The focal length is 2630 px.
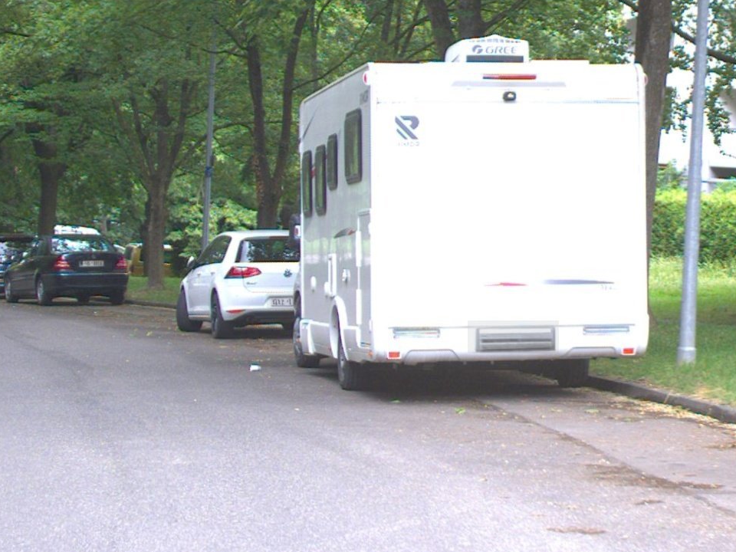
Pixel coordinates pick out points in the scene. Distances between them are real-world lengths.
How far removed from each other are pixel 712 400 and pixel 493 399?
8.62ft

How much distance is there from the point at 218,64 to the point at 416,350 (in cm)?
3152

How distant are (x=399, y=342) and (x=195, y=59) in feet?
103

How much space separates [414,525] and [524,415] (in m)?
7.13

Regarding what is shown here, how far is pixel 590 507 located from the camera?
45.9 ft

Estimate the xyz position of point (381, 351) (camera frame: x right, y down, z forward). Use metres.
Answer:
(0.11, 0.63, 22.22)

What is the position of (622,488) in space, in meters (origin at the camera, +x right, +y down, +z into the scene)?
(1.45, 1.20, 14.91)

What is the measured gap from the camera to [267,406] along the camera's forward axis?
2148cm

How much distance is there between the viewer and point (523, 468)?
16259mm

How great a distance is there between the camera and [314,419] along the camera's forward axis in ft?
64.7

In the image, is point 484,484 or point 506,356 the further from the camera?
point 506,356

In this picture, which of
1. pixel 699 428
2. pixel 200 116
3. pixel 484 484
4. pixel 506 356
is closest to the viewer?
pixel 484 484

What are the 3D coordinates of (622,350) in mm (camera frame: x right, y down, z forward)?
(2082, 607, 21392)

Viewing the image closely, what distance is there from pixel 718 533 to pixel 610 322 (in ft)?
28.1

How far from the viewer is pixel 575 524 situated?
43.3 ft

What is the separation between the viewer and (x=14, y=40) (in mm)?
54129

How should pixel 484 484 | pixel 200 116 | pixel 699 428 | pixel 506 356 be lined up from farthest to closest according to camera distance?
pixel 200 116 > pixel 506 356 > pixel 699 428 > pixel 484 484

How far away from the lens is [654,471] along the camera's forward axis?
626 inches

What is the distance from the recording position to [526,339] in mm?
21336

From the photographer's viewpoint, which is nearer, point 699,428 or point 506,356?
point 699,428

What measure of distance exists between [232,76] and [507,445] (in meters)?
35.0

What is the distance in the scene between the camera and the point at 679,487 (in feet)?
49.1
